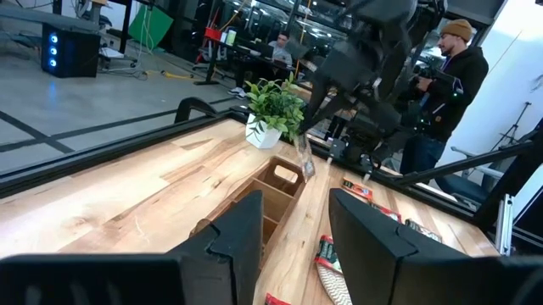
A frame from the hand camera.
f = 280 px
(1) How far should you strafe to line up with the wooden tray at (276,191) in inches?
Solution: Left 0.3 inches.
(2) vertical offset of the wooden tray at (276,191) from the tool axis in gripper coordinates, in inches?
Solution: Down 5.1 inches.
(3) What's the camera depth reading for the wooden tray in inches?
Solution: Around 15.8 inches.
